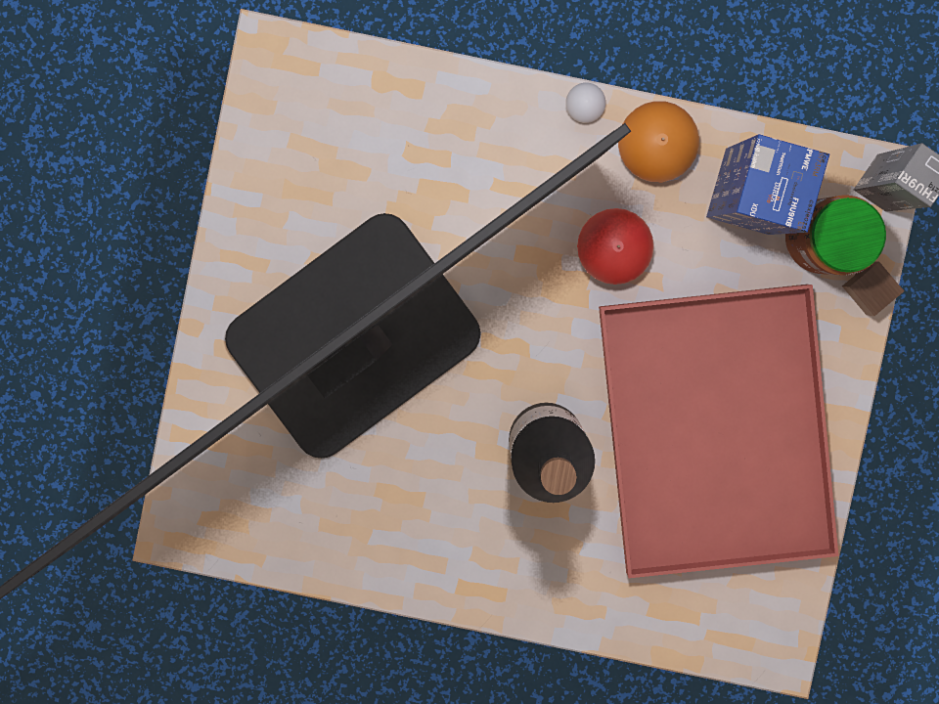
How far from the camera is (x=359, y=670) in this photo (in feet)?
8.761

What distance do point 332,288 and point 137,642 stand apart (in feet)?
3.575

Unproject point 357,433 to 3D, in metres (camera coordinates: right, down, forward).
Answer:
(-0.113, 0.082, 1.783)

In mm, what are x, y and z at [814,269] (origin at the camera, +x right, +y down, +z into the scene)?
(335, -80, 1718)

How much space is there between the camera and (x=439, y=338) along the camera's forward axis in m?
1.777

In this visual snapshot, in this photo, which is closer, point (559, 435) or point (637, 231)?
point (559, 435)

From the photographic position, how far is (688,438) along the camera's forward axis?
1788 mm

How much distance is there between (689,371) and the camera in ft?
5.853

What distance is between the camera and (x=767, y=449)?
1788mm

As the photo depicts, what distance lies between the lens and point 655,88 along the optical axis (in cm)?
261.8

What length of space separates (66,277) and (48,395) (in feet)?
0.589

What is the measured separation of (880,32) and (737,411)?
1038 mm

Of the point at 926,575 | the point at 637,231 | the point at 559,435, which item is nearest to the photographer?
the point at 559,435

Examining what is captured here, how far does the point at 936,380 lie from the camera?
103.89 inches

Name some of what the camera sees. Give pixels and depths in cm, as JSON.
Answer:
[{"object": "ball", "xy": [585, 103], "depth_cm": 173.3}, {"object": "jar", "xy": [839, 237], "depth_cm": 164.3}]

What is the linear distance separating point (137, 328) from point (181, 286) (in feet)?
0.300

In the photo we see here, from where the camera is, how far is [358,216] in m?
1.781

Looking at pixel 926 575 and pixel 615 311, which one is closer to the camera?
pixel 615 311
